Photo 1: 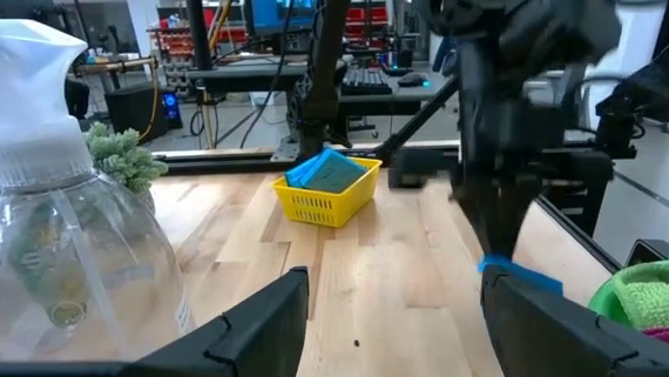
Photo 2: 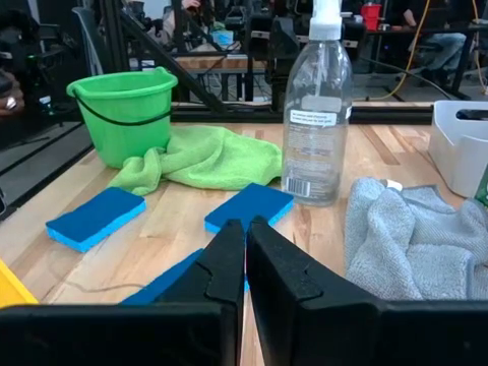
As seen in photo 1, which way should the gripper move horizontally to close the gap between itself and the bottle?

left

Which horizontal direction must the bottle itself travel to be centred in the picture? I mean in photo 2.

left

